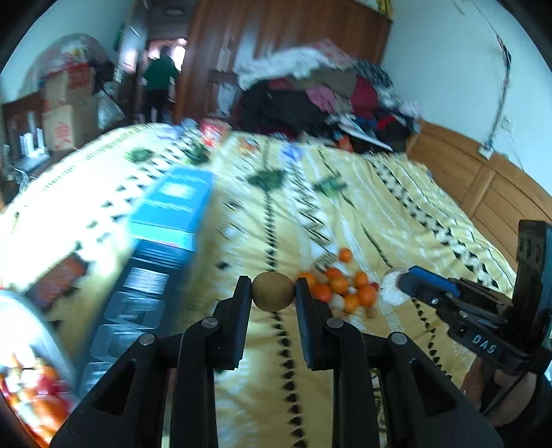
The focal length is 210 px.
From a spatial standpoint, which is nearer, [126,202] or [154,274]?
[154,274]

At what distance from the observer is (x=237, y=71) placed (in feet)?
4.895

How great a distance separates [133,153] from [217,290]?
636mm

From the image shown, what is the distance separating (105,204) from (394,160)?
134.6cm

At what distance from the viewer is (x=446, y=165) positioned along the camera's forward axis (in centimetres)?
92.8

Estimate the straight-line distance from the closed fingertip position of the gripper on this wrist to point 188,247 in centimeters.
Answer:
13.0

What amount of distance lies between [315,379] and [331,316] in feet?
0.757

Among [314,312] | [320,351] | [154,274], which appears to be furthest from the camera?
[154,274]

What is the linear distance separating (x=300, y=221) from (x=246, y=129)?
44.91 inches

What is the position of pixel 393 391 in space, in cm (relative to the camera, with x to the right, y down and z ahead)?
(3.8, 5.3, 4.6)

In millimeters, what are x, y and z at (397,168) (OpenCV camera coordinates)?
(667, -337, 986)

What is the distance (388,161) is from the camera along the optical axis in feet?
3.495

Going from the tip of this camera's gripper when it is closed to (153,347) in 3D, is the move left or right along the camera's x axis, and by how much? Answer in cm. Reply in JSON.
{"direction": "left", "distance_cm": 4.6}

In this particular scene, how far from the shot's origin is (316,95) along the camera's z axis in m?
1.260

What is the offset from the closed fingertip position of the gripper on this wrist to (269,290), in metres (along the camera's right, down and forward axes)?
(-0.003, -0.002, -0.018)

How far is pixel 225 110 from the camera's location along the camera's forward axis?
1686 mm

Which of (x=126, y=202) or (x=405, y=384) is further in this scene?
(x=126, y=202)

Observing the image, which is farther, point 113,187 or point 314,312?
point 113,187

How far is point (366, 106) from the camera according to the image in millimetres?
1272

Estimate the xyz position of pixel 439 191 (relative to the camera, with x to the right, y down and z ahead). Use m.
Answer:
(0.862, -0.203, 0.858)

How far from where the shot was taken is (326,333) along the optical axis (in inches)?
2.92

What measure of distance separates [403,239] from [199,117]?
1915mm

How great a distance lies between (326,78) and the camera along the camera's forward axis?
1.224 meters

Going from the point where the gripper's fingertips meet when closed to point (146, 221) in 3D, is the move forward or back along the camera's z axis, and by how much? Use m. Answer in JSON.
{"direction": "forward", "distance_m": 0.072}

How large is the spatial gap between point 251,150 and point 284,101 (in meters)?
0.709

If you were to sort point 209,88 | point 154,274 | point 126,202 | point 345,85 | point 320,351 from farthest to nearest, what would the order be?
1. point 209,88
2. point 345,85
3. point 126,202
4. point 154,274
5. point 320,351

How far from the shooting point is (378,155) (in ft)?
4.109
